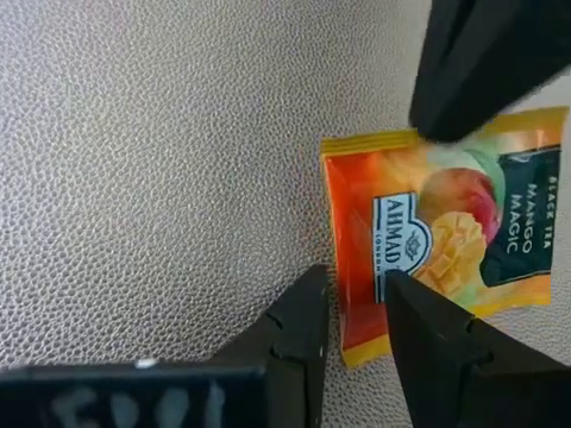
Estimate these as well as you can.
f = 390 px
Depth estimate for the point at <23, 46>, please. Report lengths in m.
0.110
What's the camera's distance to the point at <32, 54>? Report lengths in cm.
11.1
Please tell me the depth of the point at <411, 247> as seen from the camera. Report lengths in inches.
4.0
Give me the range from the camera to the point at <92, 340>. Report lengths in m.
0.096
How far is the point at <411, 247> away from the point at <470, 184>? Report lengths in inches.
1.0
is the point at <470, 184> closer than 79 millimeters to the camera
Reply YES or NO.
NO.
